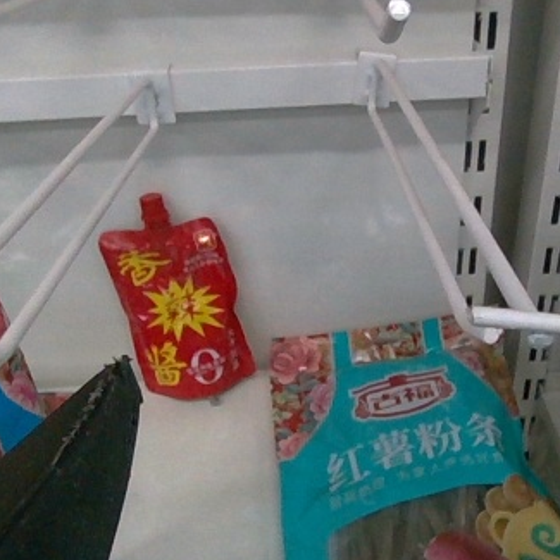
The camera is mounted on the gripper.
Moving the red pouch over to the noodle packet requires a horizontal shift in the frame to the right.
The vertical direction in the picture that takes the noodle packet to the red pouch is up.
